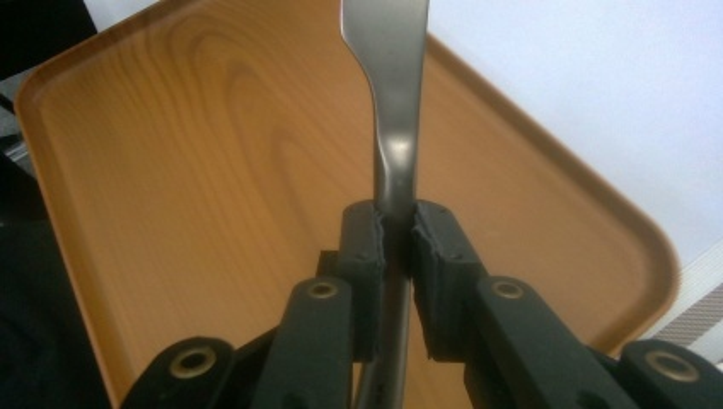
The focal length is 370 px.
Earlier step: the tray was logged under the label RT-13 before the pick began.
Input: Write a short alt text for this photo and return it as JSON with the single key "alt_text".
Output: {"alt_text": "A black robotic gripper holding a metal table knife above a brown wood-grain tray"}
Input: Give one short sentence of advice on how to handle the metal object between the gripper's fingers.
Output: Keep a firm grip on the smooth handle so the knife doesn't slip or twist.
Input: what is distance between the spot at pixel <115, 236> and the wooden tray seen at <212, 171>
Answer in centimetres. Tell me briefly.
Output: Estimated: 7.0 centimetres.
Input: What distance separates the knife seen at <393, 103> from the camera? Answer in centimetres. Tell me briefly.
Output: 8.0 centimetres from the camera.
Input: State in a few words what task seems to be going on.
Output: Picking up or placing a table knife
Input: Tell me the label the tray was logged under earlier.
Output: The tray was logged under the label RT-13.
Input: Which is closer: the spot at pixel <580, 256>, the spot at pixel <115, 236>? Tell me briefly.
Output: It's the spot at pixel <580, 256>.
